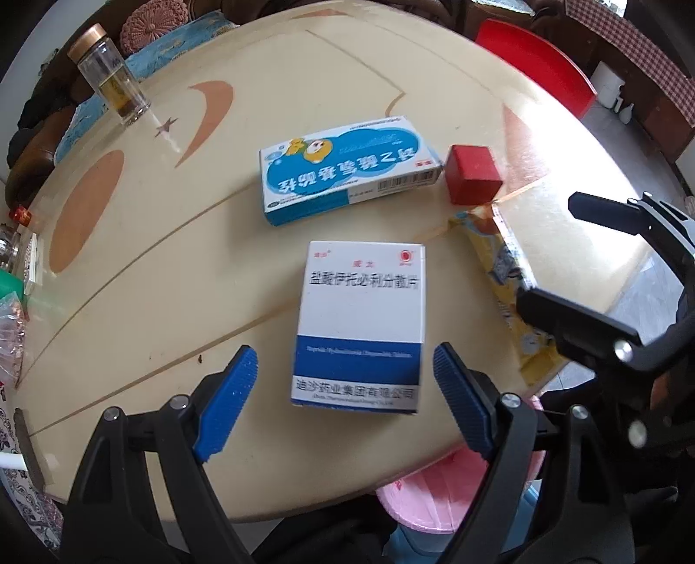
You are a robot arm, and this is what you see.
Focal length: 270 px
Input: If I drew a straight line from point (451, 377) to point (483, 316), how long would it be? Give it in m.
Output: That's roughly 0.062 meters.
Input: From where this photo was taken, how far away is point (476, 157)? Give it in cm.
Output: Roughly 14.0 centimeters from the viewpoint.
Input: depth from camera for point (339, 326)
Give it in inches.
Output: About 4.9 inches.
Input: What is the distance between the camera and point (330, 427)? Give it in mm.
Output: Looks like 130 millimeters.
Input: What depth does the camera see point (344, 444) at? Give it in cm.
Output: About 12.6 centimeters from the camera.
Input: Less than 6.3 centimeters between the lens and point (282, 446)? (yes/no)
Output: No
